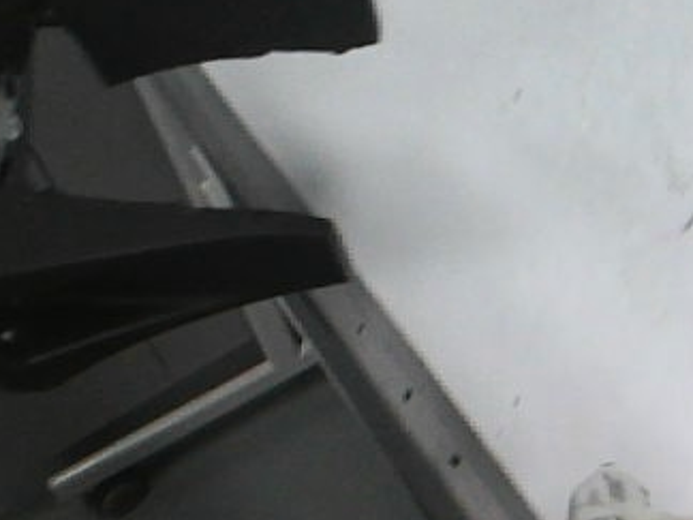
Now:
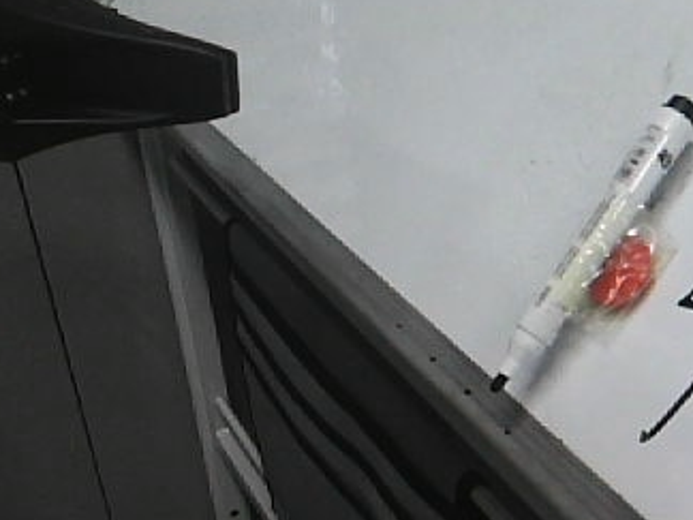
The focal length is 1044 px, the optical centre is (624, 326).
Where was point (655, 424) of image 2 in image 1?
out of view
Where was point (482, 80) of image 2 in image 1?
out of view
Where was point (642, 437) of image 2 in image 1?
out of view
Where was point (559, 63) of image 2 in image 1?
out of view
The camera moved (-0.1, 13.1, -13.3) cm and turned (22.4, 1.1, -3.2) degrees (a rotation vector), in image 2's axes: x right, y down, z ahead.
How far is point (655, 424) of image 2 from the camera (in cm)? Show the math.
Match in image 1: out of view, so can't triangulate
Depth by eye ≈ 35.8 cm
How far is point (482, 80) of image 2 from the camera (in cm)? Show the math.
Match in image 1: out of view, so can't triangulate
Depth by eye ≈ 51.1 cm
